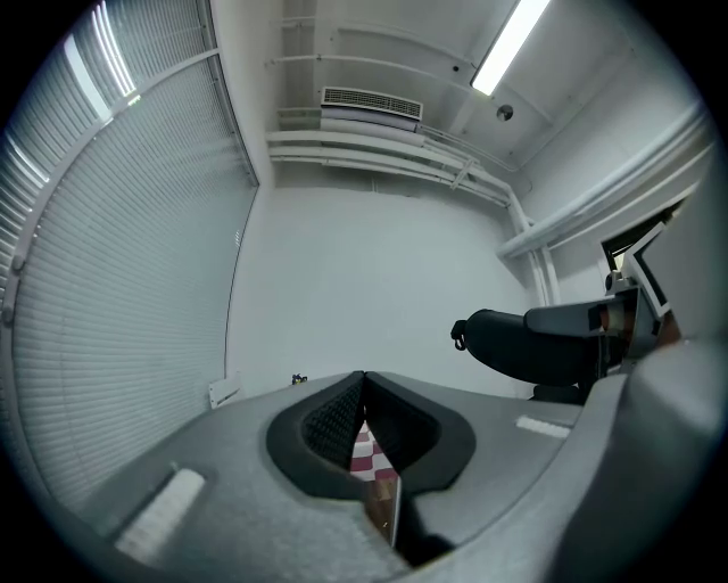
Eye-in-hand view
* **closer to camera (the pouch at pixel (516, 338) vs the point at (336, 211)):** The pouch at pixel (516, 338).
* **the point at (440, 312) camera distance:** 1.49 m.
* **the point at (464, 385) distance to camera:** 1.36 m.
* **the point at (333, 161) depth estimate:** 1.36 m.
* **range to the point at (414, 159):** 1.49 m.
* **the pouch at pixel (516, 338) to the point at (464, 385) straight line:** 1.66 m.
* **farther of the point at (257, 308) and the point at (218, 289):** The point at (257, 308).
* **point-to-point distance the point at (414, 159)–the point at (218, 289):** 2.03 m.
